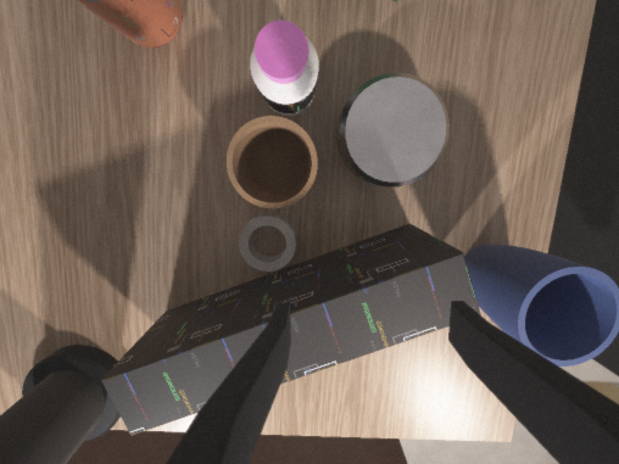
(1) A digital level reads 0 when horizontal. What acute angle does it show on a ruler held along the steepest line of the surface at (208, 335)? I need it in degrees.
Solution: About 89 deg
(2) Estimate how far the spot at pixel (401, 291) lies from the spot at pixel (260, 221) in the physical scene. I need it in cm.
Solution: About 13 cm
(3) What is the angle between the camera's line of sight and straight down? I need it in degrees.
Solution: About 11 deg
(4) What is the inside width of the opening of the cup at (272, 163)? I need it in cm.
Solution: About 5 cm
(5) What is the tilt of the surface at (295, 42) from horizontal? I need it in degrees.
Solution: About 0 deg
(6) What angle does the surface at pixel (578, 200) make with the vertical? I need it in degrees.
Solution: About 0 deg
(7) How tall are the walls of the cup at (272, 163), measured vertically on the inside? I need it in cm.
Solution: About 6 cm
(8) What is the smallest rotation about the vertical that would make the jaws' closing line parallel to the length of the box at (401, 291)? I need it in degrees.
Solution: About 19 deg
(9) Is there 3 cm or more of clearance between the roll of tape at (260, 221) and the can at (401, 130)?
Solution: Yep
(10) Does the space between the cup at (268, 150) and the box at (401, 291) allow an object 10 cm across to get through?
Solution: Nope
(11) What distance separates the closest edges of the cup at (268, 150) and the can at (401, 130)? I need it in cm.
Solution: About 2 cm
